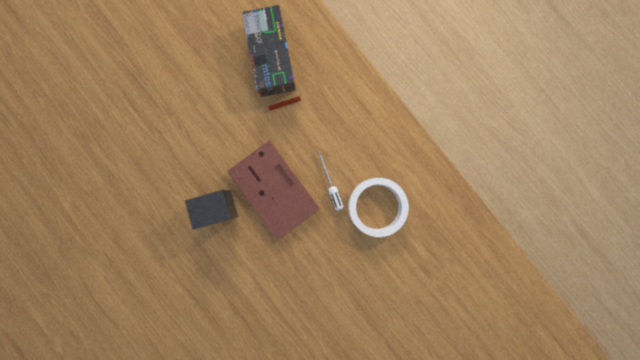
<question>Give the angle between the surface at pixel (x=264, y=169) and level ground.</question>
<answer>approximately 0 degrees</answer>
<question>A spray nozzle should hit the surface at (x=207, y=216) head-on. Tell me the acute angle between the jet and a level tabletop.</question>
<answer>approximately 90 degrees</answer>
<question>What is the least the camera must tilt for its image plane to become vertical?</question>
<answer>approximately 87 degrees</answer>
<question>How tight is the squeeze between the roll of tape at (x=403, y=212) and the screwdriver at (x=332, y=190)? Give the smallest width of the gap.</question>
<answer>approximately 9 mm</answer>
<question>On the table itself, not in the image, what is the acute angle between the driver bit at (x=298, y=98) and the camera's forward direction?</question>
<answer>approximately 73 degrees</answer>
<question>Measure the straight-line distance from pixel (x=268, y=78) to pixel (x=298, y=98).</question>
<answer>approximately 63 mm</answer>
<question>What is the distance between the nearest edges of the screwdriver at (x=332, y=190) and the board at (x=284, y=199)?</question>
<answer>approximately 23 mm</answer>
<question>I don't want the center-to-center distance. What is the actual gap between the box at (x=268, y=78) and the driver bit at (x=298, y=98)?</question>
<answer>approximately 12 mm</answer>
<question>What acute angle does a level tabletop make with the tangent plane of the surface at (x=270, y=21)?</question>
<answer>approximately 0 degrees</answer>
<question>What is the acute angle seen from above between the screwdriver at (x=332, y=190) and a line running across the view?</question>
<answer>approximately 70 degrees</answer>
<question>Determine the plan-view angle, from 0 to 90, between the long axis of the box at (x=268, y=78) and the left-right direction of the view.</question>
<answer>approximately 79 degrees</answer>
